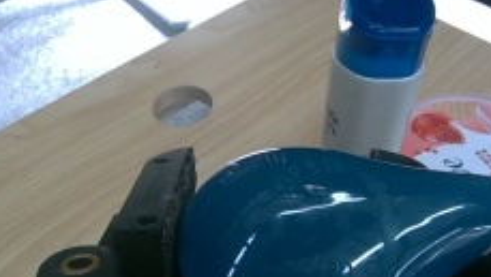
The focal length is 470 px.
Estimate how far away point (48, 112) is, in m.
0.395
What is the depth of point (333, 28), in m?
0.443
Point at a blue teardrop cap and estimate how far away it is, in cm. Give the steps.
Pixel: (326, 235)
Edges: (179, 252), (483, 252)
Apparent size = 483 - 179 = 304 px
Actual size ≈ 5.0 cm
Distance from the camera = focal length · actual size / apparent size = 470 · 5.0 / 304 = 7.7 cm
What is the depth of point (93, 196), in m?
0.334
